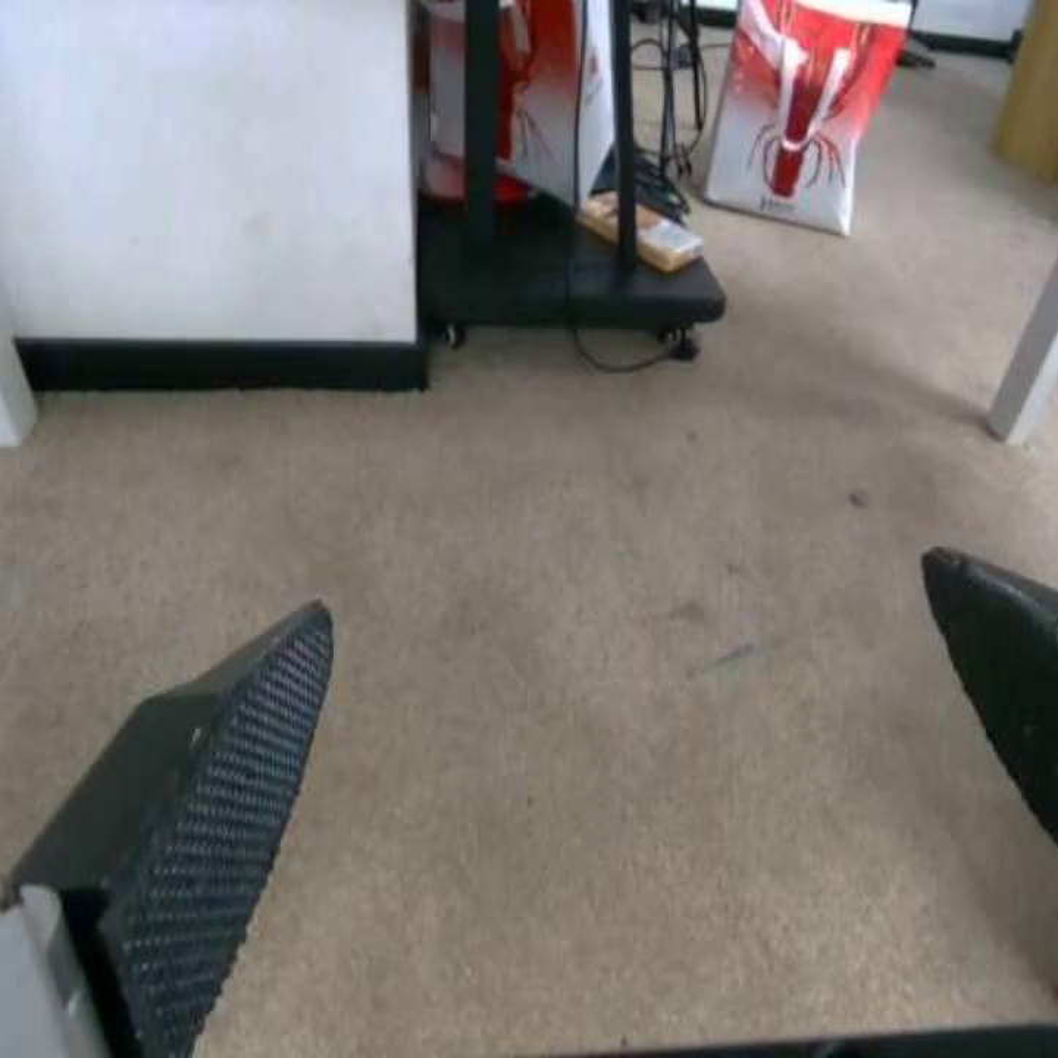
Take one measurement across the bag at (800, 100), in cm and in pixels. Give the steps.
Real size ≈ 26.4 cm
Edges: (724, 83), (869, 117)
Size in the image = √((869 - 724)² + (117 - 83)²) = 149 px
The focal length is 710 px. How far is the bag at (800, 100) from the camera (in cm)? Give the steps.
Distance from the camera = focal length × real size / size in the image = 710 × 26.4 / 149 = 125.8 cm
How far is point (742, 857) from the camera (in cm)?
53.7
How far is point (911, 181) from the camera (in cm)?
168.5
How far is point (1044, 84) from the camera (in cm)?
176.2
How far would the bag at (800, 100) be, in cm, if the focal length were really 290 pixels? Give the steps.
Distance from the camera = focal length × real size / size in the image = 290 × 26.4 / 149 = 51.4 cm
